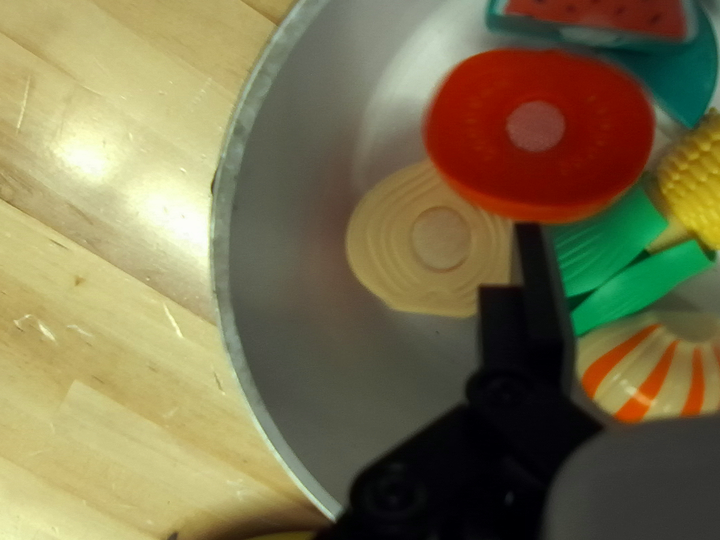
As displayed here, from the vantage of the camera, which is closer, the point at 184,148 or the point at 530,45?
the point at 530,45

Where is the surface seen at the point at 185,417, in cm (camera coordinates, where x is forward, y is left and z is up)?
(38.6, 8.9, -7.7)

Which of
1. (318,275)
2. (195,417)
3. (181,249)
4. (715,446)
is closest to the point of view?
(715,446)

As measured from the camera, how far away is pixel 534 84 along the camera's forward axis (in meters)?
0.192

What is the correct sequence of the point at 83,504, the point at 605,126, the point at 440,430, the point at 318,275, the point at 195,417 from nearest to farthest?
the point at 440,430 → the point at 605,126 → the point at 318,275 → the point at 195,417 → the point at 83,504

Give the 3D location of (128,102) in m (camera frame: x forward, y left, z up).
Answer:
(0.327, 0.100, 0.073)

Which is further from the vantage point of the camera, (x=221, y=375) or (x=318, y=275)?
(x=221, y=375)

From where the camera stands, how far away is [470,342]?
0.241 meters

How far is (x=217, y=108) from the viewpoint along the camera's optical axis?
1.052 ft

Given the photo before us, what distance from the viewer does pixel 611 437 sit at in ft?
0.245

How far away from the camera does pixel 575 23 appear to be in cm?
17.9

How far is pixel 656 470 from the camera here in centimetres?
6.9

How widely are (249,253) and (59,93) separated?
0.665 ft

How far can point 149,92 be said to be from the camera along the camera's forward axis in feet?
1.060

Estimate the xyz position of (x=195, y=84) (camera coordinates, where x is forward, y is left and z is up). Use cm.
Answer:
(31.8, 7.0, 8.0)

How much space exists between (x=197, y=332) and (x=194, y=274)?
3.1cm

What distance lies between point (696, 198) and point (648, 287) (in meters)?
0.029

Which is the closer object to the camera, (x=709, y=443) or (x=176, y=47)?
(x=709, y=443)

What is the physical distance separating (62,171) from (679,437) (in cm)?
32.7

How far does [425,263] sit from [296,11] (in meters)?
0.084

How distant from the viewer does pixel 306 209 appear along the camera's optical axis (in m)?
0.201

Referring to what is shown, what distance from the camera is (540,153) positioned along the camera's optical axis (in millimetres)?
189

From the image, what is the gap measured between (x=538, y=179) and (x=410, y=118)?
2.01 inches
